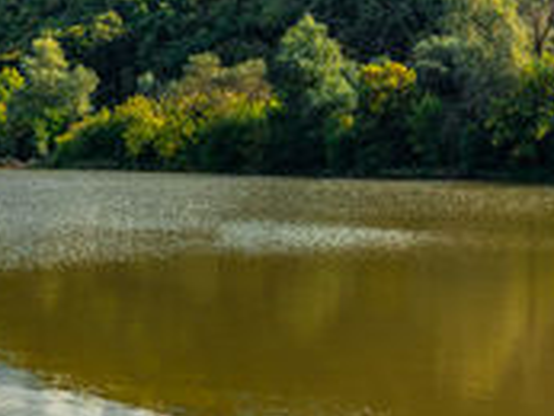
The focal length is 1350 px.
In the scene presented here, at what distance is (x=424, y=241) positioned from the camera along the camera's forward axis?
30.0 meters

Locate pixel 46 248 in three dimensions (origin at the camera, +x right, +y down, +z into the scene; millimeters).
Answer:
(-4723, 812, 27291)

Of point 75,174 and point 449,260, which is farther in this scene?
point 75,174

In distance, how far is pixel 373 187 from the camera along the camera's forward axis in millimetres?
59966

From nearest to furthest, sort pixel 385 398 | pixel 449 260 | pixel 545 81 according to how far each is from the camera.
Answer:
pixel 385 398, pixel 449 260, pixel 545 81

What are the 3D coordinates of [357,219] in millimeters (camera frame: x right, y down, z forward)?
(2145, 294, 37462)

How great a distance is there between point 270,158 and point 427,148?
10.6m

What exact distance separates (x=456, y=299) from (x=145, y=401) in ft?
27.4

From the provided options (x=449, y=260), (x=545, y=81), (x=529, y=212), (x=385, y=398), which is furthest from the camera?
(x=545, y=81)

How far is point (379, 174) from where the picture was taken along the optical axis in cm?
7240

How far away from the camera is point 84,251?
26601 millimetres

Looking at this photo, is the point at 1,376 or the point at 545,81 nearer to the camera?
the point at 1,376

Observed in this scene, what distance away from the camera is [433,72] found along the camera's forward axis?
73.9 metres

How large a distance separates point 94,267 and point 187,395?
11061mm

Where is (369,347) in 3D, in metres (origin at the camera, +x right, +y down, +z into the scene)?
(1.04, 1.60, 15.73)

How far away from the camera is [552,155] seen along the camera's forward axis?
65.6m

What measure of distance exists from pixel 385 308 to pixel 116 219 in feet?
61.0

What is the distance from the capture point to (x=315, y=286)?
2128 centimetres

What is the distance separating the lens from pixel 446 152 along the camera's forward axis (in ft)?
232

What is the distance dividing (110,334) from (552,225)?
21.8 m

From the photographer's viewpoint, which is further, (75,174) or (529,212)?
(75,174)

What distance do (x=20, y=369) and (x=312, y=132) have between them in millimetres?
62498

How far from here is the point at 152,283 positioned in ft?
70.1
